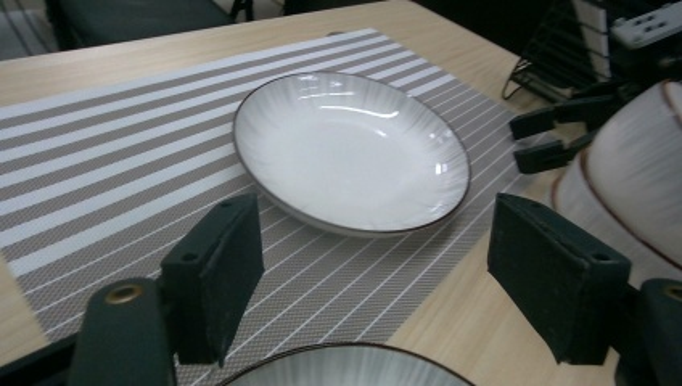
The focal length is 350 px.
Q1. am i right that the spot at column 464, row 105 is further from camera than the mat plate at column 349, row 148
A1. yes

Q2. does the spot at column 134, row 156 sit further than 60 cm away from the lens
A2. no

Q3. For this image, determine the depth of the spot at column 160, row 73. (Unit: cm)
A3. 32.1 cm

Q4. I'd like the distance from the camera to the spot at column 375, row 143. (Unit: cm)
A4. 30.6 cm

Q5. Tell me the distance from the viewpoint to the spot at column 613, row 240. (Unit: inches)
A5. 6.6 in

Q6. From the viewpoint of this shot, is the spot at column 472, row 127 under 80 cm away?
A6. yes

